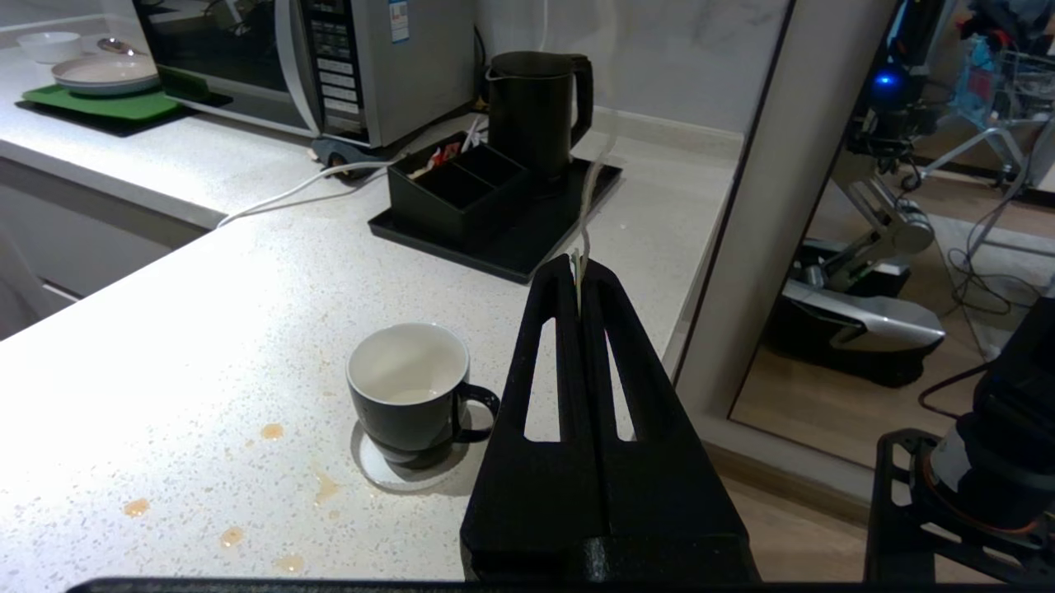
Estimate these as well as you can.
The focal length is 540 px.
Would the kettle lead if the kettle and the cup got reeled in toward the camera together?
No.
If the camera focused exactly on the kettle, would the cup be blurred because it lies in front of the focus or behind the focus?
In front of the focus.
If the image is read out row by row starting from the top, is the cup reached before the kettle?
No.
